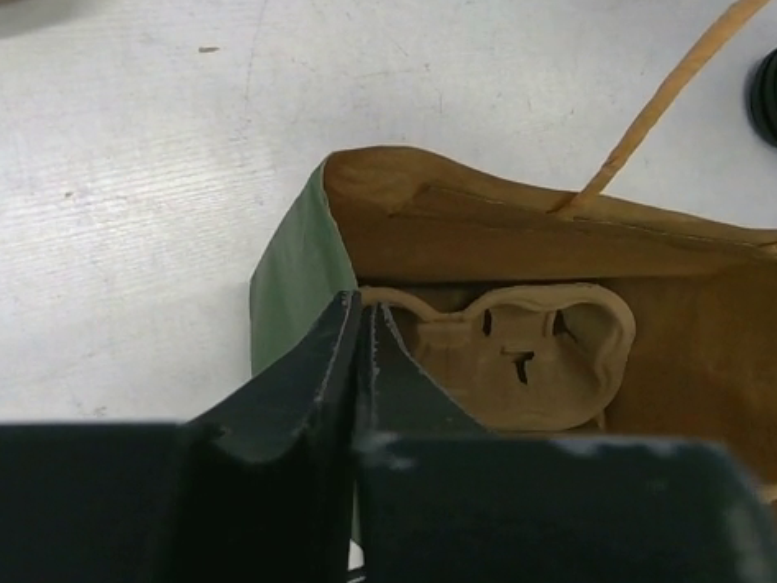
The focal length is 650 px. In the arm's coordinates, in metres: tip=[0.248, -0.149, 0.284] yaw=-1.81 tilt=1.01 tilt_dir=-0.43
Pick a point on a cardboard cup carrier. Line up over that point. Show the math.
Cardboard cup carrier: pixel (518, 353)
Where the gripper would land: (258, 304)
Offset right in the image ≈ 0.158 m
Offset up in the image ≈ -0.029 m
Image right, in the arm's axes = (cos(yaw), sin(yaw)) = (cos(-1.81), sin(-1.81)) = (-0.237, -0.972)
Image up, in the arm's axes = (-sin(yaw), cos(yaw)) = (0.972, -0.237)
Move = offset right × image right + offset up × image up = 0.158 × (-0.237, -0.972) + (-0.029) × (0.972, -0.237) = (-0.066, -0.147) m
Target = tip + move = (0.248, -0.149) + (-0.066, -0.147) = (0.182, -0.296) m
Length of the move = √((-0.066)² + (-0.147)²) = 0.161 m
Lined up already (within 0.02 m)? 0.161 ≥ 0.02, so no
